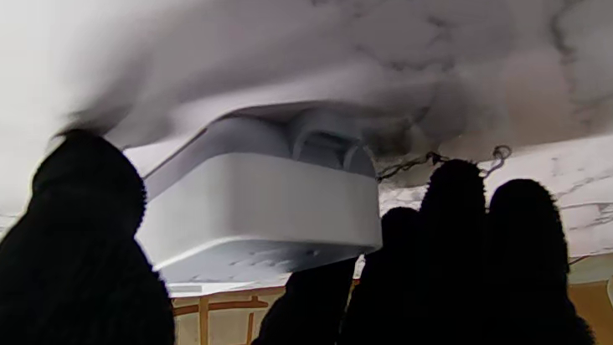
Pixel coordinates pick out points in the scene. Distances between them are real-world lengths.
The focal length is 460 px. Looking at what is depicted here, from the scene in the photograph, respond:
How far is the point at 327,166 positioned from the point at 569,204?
0.17 m

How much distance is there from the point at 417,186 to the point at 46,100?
107 millimetres

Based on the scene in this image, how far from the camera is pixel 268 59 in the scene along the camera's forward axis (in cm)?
8.2

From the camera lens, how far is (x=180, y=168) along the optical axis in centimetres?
10.4

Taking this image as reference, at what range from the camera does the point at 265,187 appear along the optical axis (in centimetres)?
9.2

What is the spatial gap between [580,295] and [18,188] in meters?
0.77

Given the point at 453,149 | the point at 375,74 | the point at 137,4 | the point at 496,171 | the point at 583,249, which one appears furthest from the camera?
the point at 583,249

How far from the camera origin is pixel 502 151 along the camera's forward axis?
0.14 meters

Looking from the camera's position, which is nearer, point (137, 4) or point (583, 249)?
point (137, 4)

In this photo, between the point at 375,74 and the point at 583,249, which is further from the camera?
the point at 583,249

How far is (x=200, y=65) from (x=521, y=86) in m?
0.07

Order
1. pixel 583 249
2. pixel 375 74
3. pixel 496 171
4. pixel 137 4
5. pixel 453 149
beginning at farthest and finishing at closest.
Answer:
pixel 583 249, pixel 496 171, pixel 453 149, pixel 375 74, pixel 137 4

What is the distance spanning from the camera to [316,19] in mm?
73

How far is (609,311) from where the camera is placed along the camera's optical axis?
26.23 inches

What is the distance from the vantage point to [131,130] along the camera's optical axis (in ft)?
0.34

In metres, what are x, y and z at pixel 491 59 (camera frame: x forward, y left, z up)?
(0.086, -0.036, 0.022)

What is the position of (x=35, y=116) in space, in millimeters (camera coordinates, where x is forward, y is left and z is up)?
(97, 54, 11)

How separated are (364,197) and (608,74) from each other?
5.9 cm

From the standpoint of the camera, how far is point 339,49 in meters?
0.08

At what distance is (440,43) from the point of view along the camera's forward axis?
0.263ft

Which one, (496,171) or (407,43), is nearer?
(407,43)

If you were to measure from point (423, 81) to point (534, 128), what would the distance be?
0.04m

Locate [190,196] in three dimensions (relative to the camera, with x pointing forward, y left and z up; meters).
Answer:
(0.097, 0.024, -0.005)
